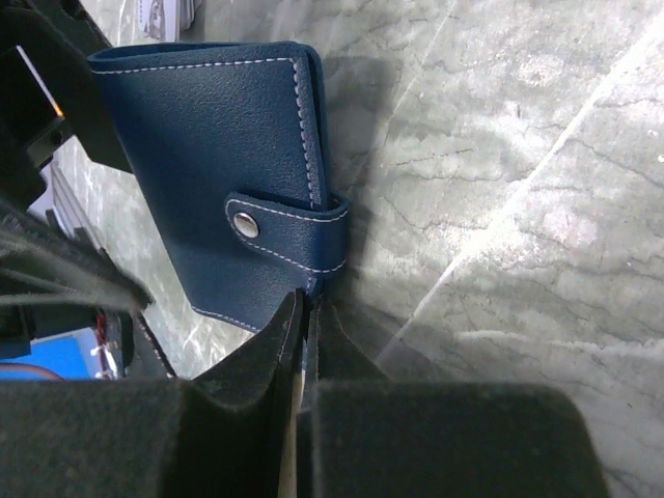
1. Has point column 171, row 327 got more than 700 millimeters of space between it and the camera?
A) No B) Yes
A
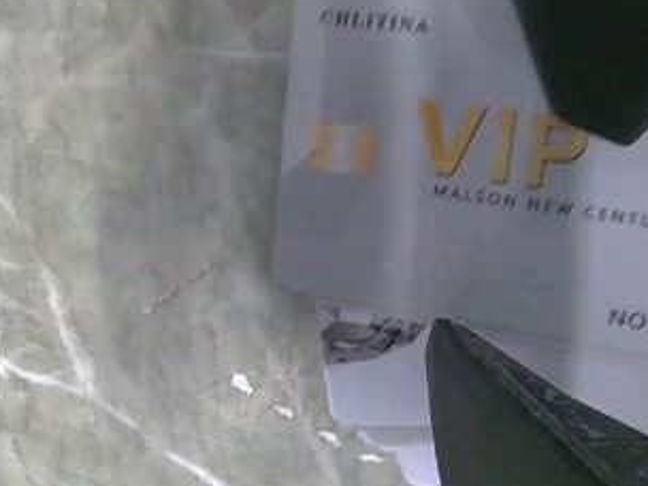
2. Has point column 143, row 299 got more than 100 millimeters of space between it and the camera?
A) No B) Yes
B
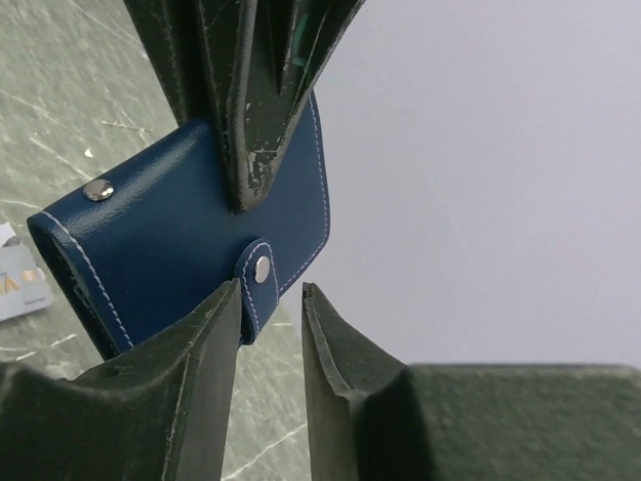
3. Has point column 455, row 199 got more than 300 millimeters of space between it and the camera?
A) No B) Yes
B
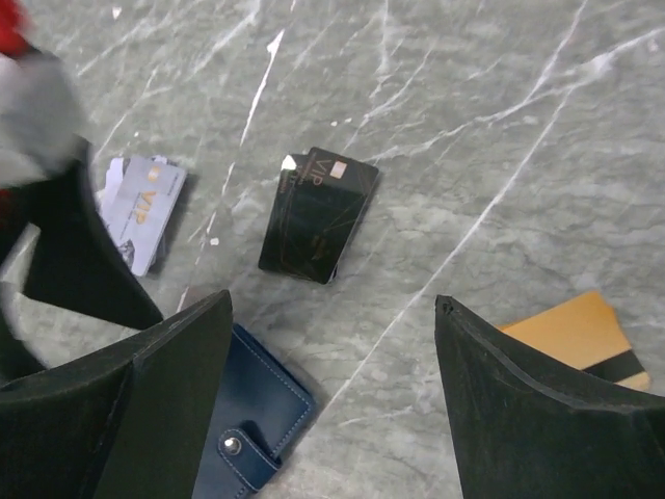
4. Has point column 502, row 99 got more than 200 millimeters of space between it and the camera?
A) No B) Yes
B
